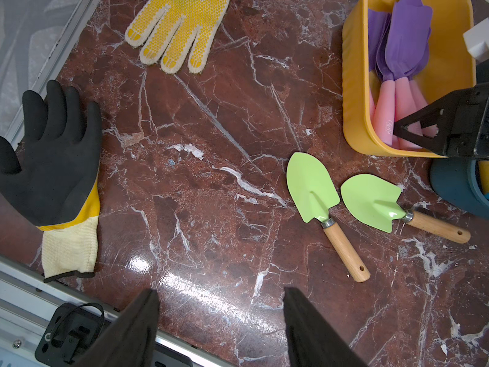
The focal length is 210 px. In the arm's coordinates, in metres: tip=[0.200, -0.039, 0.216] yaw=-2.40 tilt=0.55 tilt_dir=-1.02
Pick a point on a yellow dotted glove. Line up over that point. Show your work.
Yellow dotted glove: pixel (183, 20)
Where the gripper would land: (203, 230)
Offset right in the picture ~ -0.029 m
Offset up in the picture ~ 0.295 m
Picture right, in the arm's axes = (cos(yaw), sin(yaw)) = (cos(-2.40), sin(-2.40)) = (-0.737, -0.675)
Picture up, in the arm's axes = (-sin(yaw), cos(yaw)) = (0.675, -0.737)
Move = offset right * picture right + offset up * picture up = -0.029 * (-0.737, -0.675) + 0.295 * (0.675, -0.737) = (0.220, -0.198) m
New position = tip + move = (0.200, -0.039) + (0.220, -0.198) = (0.420, -0.237) m
Distance to move = sqrt(0.220**2 + (-0.198)**2) = 0.296 m
Lined up before the move (within 0.02 m)? 0.296 >= 0.02, so no
